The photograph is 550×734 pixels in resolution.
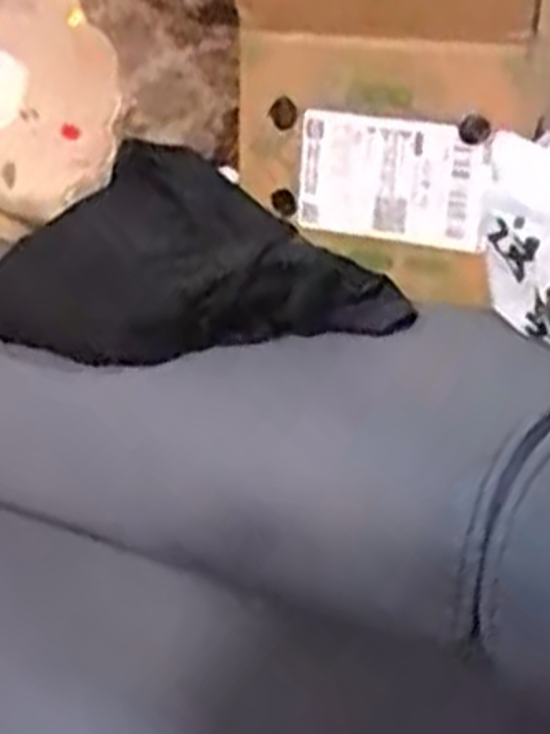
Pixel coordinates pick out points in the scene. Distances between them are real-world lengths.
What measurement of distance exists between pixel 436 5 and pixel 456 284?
0.533ft

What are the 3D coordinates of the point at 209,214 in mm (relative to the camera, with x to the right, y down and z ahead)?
(-40, -94, 712)

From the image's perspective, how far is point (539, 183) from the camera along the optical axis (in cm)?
66.6

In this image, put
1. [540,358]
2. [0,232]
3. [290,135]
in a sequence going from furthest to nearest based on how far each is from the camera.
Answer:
[0,232] > [290,135] > [540,358]

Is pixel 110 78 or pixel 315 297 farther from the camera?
pixel 110 78

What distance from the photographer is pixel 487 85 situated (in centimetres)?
67.0

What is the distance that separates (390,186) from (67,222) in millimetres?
198

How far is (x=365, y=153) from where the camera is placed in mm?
710

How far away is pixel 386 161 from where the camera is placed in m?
0.707

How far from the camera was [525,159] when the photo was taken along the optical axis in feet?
2.152

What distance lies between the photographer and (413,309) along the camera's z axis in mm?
698

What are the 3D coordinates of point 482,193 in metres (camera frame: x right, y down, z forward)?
(0.124, -0.103, 0.675)

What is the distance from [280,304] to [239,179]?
0.451 ft

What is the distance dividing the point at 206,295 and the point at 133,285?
43 millimetres

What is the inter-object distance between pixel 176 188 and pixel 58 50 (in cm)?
14.7

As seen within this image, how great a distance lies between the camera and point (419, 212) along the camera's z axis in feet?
2.331

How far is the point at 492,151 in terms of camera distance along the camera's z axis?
0.674 metres

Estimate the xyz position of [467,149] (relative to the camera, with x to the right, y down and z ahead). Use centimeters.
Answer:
(11.6, -13.0, 68.2)

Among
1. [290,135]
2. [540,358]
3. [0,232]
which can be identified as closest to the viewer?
[540,358]

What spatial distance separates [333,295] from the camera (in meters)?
0.676

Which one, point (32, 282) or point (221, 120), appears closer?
point (32, 282)

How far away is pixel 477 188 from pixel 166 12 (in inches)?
10.09

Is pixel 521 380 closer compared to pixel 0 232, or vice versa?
pixel 521 380
